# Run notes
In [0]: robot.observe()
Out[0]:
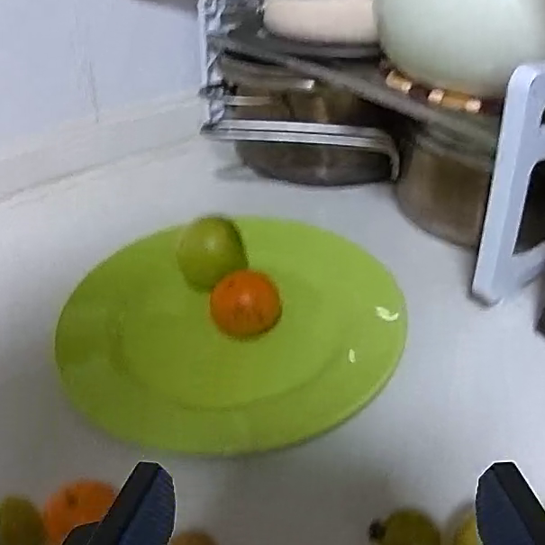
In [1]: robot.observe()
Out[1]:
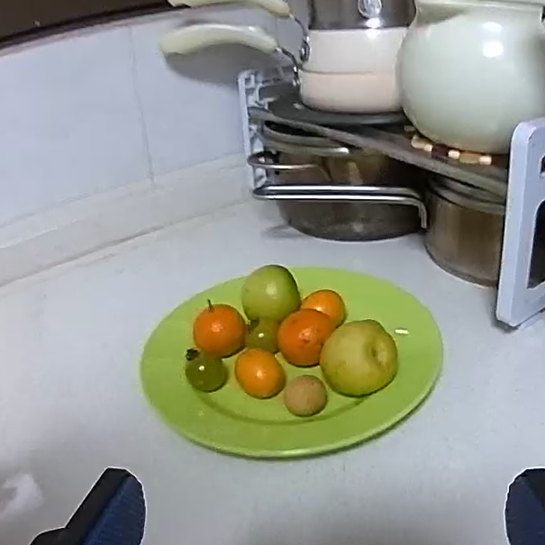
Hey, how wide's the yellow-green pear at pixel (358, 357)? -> 2.0 inches
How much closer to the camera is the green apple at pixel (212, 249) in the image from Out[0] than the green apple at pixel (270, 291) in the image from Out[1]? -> 2.8 inches
